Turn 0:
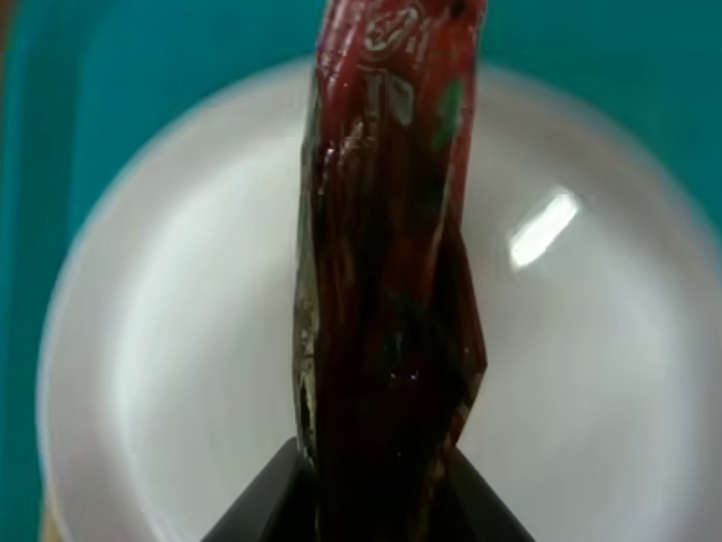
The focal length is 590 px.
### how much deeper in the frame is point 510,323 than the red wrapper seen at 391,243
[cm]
It's 7.5 centimeters deeper.

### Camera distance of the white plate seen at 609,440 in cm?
Maybe 14.8 centimeters.

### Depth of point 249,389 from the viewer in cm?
The camera is 16.6 centimeters from point 249,389.

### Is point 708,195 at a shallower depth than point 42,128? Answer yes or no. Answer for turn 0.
yes

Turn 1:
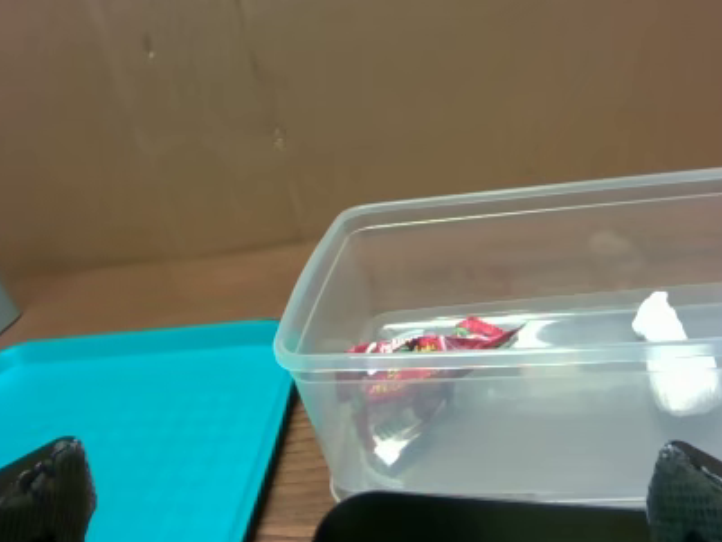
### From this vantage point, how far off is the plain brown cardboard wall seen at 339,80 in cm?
The depth is 56.0 centimeters.

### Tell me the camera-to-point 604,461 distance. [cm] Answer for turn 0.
14.9 centimeters from the camera.

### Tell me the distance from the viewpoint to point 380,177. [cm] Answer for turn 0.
Depth: 7.8 centimeters.

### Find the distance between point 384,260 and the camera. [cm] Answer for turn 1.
I'd say 42.8 centimeters.

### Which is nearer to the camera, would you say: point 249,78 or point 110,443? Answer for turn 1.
Point 110,443, I think.

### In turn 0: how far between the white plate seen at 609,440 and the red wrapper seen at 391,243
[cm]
It's about 10.4 centimeters.

